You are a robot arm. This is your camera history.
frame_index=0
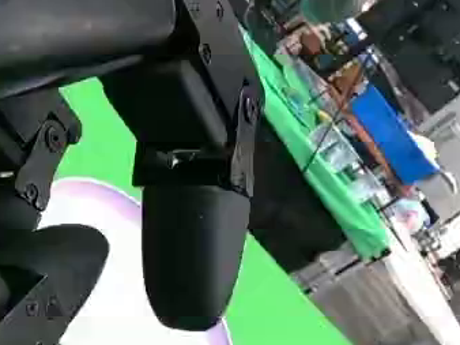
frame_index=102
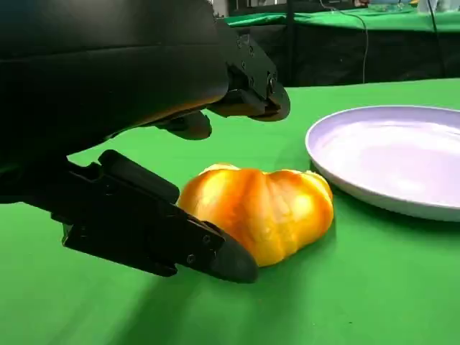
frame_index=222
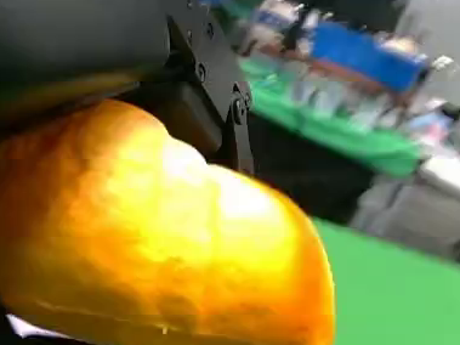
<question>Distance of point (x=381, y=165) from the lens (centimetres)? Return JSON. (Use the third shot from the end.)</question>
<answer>{"estimate_cm": 120.3}</answer>
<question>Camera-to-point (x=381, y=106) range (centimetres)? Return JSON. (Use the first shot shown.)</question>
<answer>{"estimate_cm": 118.5}</answer>
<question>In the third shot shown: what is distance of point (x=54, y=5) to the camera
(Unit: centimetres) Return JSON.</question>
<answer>{"estimate_cm": 6.7}</answer>
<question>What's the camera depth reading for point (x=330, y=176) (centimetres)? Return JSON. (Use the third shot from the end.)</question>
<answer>{"estimate_cm": 113.5}</answer>
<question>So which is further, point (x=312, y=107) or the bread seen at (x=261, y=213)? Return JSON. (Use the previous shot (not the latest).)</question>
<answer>{"estimate": "point (x=312, y=107)"}</answer>
